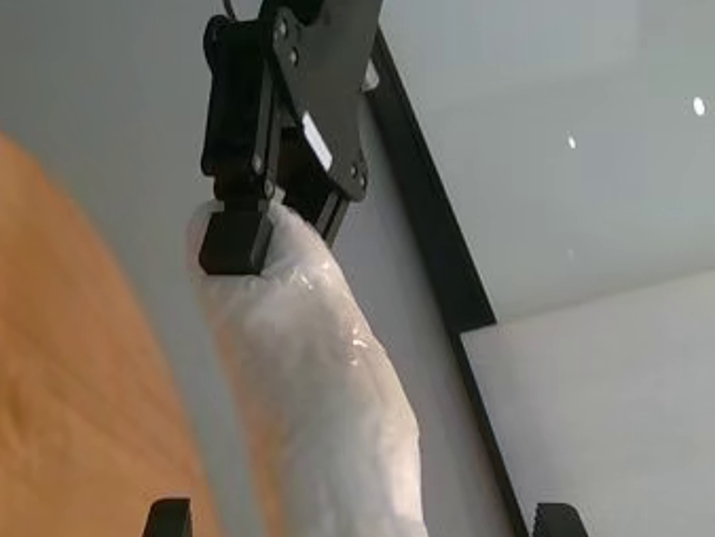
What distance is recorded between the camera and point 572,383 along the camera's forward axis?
0.794 meters

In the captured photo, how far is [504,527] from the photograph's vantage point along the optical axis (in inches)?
28.71

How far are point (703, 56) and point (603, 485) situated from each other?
654 millimetres

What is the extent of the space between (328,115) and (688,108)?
0.887 m

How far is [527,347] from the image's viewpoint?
2.725 ft

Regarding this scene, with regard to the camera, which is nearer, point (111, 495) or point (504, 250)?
point (111, 495)

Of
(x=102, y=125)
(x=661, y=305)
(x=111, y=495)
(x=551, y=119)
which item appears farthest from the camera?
(x=102, y=125)

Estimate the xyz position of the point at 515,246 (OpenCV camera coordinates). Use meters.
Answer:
(0.177, -0.024, 0.957)

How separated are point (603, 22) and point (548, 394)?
2.113 feet

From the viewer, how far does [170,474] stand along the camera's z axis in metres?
0.591

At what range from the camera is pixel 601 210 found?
970mm

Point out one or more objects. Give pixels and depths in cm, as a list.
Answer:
- pouch [320,417]: 20.9 cm

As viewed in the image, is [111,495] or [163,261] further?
[163,261]

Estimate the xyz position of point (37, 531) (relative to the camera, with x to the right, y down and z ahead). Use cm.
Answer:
(-14.2, 11.7, 35.6)

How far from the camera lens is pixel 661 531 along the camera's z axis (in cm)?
68.7

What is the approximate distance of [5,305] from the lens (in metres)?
0.387

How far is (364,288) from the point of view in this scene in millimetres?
942

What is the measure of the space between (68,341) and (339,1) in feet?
0.855
